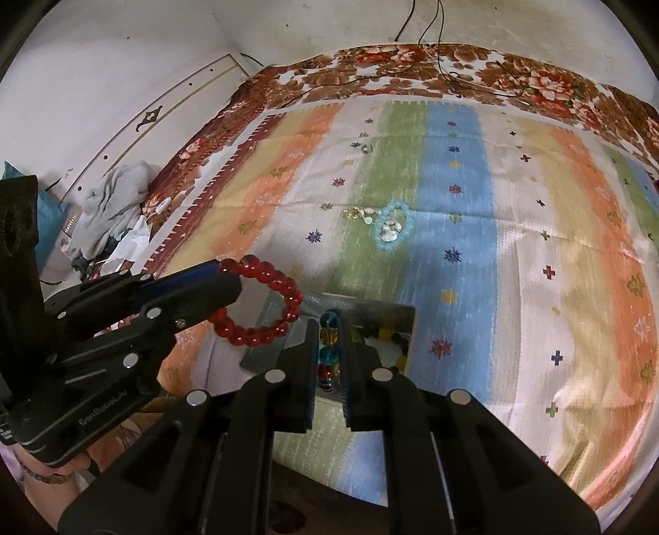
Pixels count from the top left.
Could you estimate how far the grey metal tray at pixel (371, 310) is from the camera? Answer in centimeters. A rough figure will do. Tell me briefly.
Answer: The grey metal tray at pixel (371, 310) sits about 23 cm away.
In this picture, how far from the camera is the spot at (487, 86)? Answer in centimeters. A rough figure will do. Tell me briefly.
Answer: Depth: 51 cm.
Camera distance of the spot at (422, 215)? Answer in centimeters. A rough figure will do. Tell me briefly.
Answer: Its depth is about 33 cm.
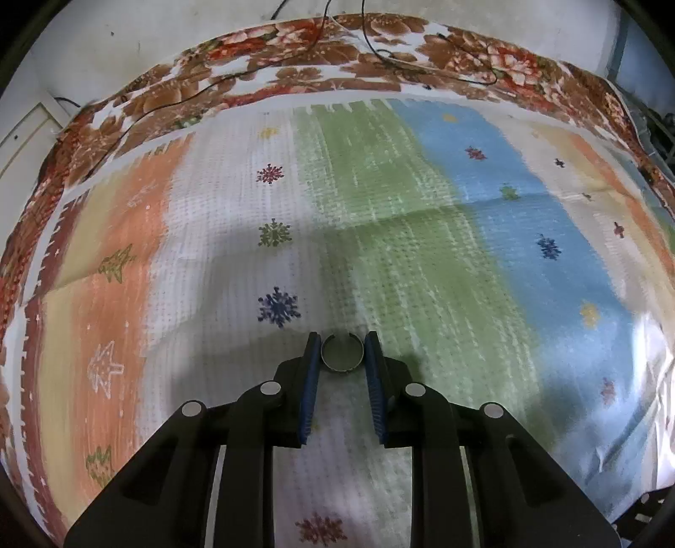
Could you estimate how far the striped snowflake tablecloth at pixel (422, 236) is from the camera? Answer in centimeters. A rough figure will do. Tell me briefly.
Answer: The striped snowflake tablecloth at pixel (422, 236) sits about 15 cm away.
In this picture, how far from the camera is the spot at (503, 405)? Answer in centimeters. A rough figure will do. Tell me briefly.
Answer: Depth: 10 cm.
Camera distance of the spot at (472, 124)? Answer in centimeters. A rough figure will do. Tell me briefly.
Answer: Its depth is about 23 cm.
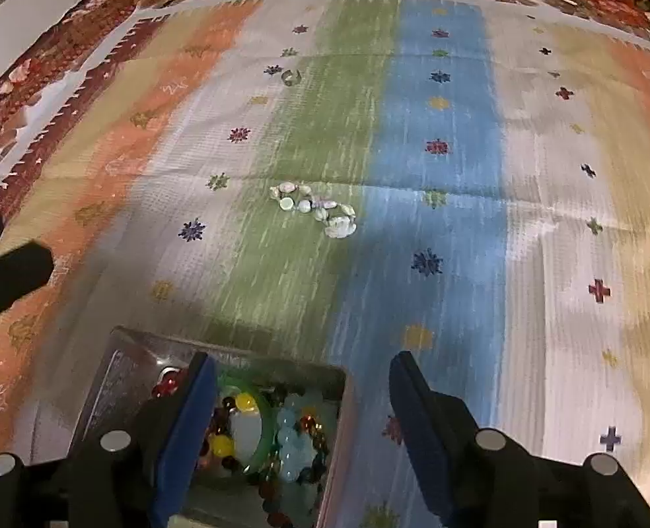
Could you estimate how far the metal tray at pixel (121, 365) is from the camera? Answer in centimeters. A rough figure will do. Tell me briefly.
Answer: The metal tray at pixel (121, 365) sits about 22 cm away.
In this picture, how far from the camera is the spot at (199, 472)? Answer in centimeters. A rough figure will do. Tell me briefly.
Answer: Depth: 22 cm.
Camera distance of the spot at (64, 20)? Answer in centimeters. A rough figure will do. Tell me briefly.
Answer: Its depth is about 71 cm.
